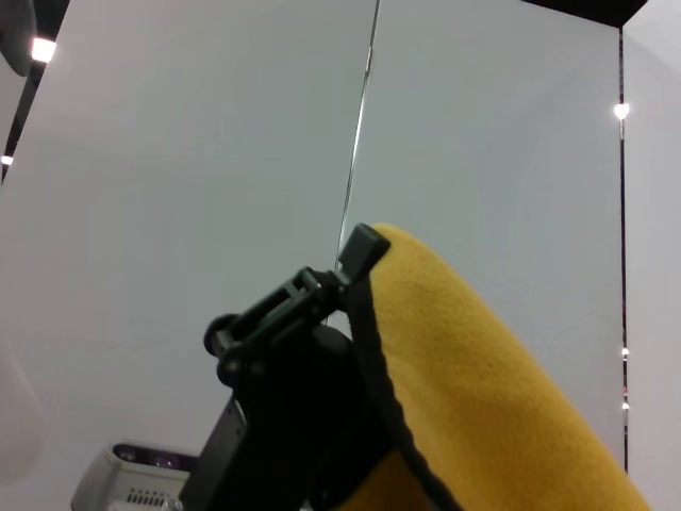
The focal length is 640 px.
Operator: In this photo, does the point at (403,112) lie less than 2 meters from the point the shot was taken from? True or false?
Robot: true
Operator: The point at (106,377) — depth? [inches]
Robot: About 28 inches from the camera.
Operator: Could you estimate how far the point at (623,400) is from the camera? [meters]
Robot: Roughly 0.87 meters from the viewpoint.
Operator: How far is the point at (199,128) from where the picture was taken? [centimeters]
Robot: Roughly 83 centimeters from the viewpoint.
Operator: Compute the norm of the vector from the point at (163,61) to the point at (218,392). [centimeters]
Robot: About 43 centimeters, straight-line.
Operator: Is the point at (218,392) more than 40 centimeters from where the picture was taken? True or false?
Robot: true
